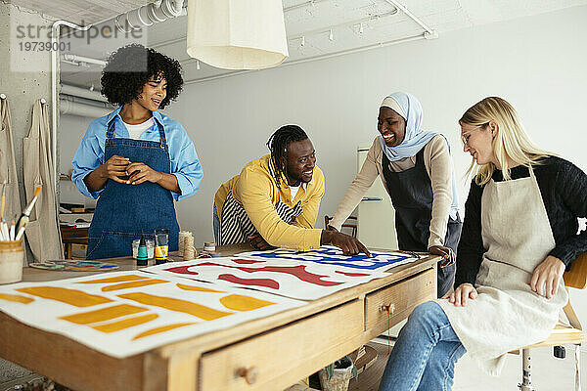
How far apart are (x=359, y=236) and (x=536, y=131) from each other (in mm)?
1898

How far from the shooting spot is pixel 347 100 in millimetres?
5320

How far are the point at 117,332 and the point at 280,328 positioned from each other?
0.33 m

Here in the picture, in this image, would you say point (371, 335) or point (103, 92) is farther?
point (103, 92)

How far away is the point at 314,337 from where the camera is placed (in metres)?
1.11

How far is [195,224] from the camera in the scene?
698 centimetres

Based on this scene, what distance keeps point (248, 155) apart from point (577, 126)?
3882 millimetres

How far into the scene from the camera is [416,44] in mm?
4816

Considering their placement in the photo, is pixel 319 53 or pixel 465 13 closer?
pixel 465 13

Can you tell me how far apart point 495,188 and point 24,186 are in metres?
2.95

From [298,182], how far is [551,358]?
253 centimetres

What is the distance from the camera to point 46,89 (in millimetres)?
3262

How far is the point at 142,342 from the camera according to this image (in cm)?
78

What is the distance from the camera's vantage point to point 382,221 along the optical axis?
4.57m

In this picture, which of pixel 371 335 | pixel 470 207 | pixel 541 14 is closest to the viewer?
pixel 371 335

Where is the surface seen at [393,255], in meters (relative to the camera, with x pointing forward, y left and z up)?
(2.06, -0.45, -0.27)

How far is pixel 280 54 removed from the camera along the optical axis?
1.73 meters

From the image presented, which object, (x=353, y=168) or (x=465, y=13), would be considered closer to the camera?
(x=465, y=13)

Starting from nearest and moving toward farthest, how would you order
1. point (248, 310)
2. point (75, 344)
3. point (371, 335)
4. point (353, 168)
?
point (75, 344) → point (248, 310) → point (371, 335) → point (353, 168)

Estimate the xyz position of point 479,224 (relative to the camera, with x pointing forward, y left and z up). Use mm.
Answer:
(1958, -792, -123)

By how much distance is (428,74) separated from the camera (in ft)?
15.6

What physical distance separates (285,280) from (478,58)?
393 centimetres

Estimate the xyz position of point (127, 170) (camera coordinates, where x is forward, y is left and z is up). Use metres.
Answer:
(1.98, 0.71, 0.11)
